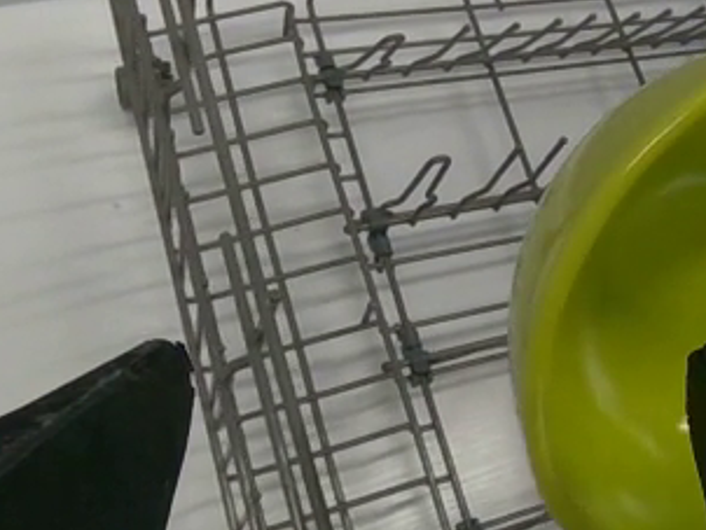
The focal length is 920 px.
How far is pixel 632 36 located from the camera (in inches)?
25.27

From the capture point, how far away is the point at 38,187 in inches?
21.47

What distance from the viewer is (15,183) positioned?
54.4 centimetres

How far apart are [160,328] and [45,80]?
6.80 inches

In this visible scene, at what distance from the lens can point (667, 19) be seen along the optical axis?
0.643m

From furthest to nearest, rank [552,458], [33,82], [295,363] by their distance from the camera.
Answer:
1. [33,82]
2. [295,363]
3. [552,458]

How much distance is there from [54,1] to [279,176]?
0.641 feet

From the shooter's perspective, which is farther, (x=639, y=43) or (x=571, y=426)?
(x=639, y=43)

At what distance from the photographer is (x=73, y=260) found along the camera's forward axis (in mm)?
531

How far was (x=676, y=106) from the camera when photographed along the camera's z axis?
0.132m

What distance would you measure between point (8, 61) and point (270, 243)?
0.651 ft

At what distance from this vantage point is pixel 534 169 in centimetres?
59.2

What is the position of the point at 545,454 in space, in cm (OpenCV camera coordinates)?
(3.2, 3.2, 15.0)

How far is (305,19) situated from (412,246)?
0.531 ft

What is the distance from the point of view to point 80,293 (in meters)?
0.523

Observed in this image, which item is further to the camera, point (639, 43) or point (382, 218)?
point (639, 43)

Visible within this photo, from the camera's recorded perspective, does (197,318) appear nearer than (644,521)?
No

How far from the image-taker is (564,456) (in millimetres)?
165

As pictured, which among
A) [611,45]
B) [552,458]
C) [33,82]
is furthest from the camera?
[611,45]

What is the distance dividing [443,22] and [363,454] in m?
0.306

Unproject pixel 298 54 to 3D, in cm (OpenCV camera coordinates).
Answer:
(-3.2, -12.9, 56.9)

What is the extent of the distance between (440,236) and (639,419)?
37.6cm

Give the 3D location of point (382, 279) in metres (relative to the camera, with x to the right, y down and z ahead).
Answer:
(0.018, 0.008, 0.540)
